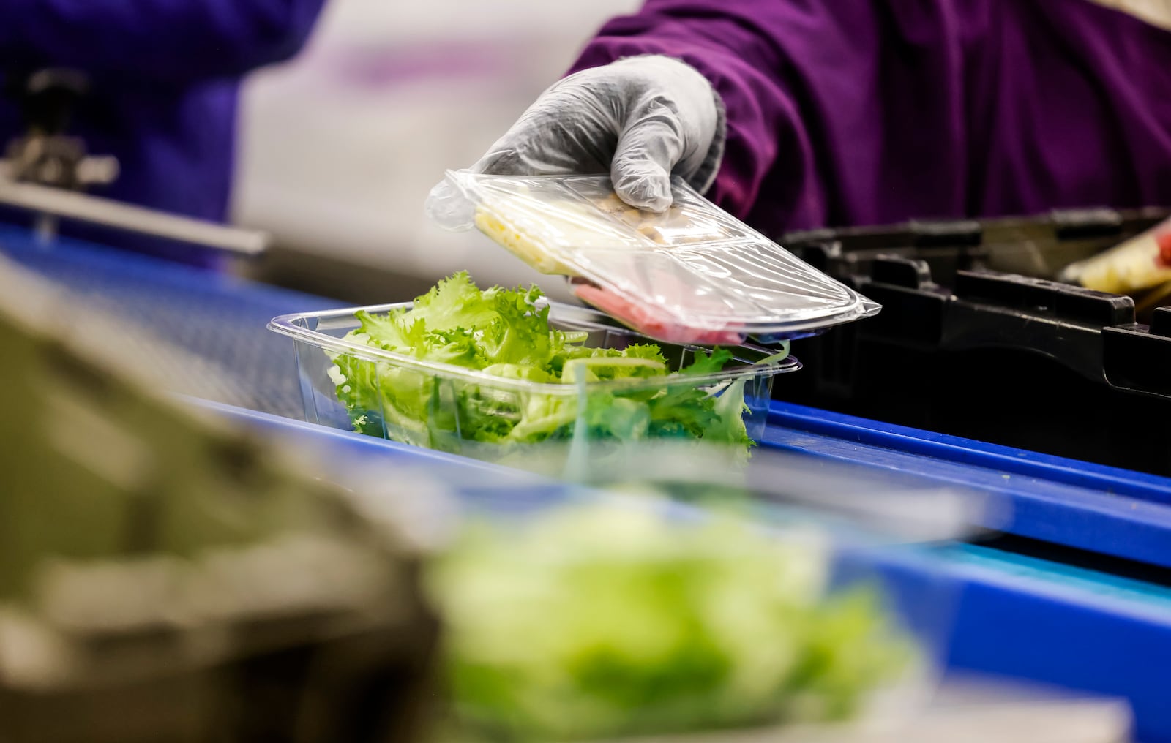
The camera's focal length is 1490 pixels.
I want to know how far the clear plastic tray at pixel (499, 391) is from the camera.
50.7 centimetres
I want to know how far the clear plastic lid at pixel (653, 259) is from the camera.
52.2 centimetres
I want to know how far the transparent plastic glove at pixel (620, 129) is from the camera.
64.5 centimetres
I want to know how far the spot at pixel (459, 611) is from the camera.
32.4 centimetres
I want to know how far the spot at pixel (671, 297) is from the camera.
49.9 centimetres
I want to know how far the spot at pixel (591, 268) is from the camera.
50.2 centimetres
